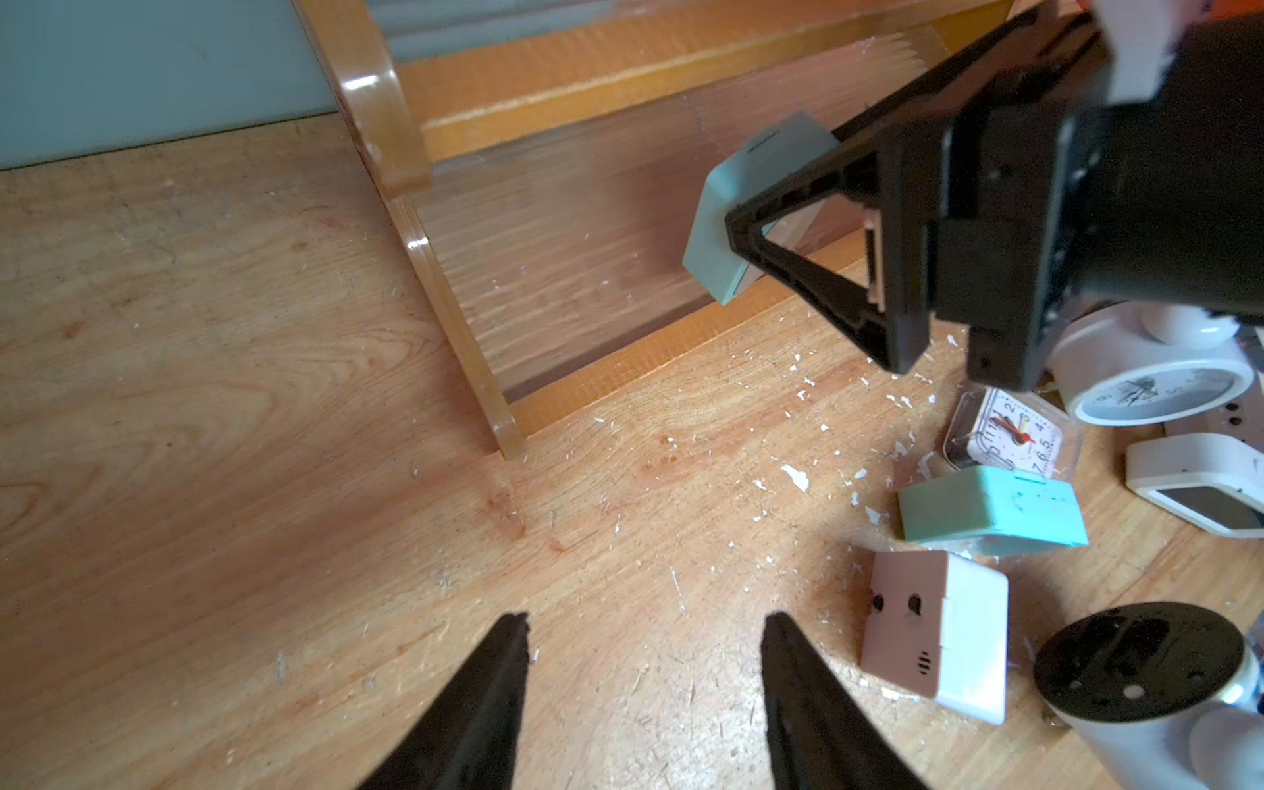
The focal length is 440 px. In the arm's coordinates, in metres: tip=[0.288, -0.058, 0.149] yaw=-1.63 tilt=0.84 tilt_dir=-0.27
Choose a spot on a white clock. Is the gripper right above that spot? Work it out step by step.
White clock: pixel (1143, 360)
Where the gripper would land: (579, 589)
Offset right in the picture ≈ 0.319 m
Offset up in the picture ≈ 0.113 m
Picture right, in the arm's axes = (cos(yaw), sin(yaw)) = (cos(-1.63), sin(-1.63)) = (-0.059, -0.998)
Picture up, in the arm's axes = (-sin(yaw), cos(yaw)) = (0.998, -0.059)
Move = offset right × picture right + offset up × picture up = 0.319 × (-0.059, -0.998) + 0.113 × (0.998, -0.059) = (0.094, -0.325) m
New position = tip + move = (0.288, -0.058) + (0.094, -0.325) = (0.382, -0.383) m
Distance to move = √(0.094² + (-0.325)²) = 0.338 m
Lined up (within 0.02 m)? 0.338 ≥ 0.02, so no
